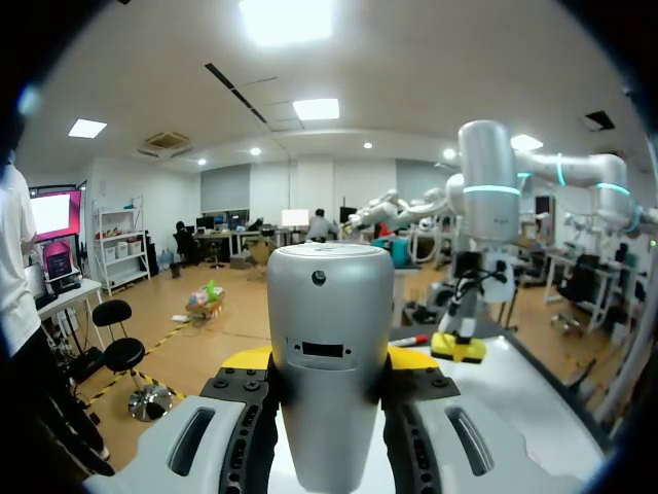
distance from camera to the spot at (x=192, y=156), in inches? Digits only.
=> 141.8
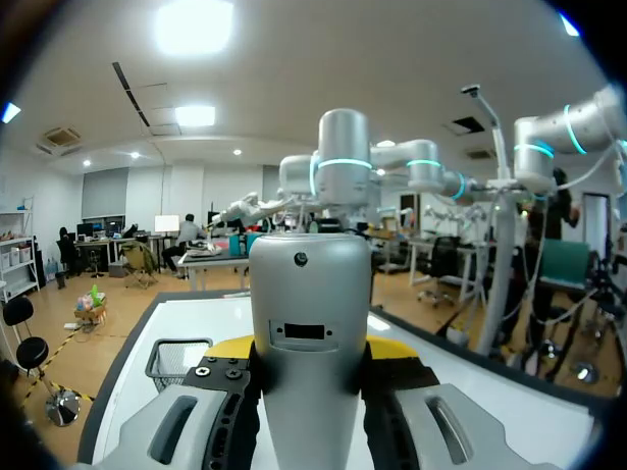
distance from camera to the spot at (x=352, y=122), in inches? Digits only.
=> 13.8
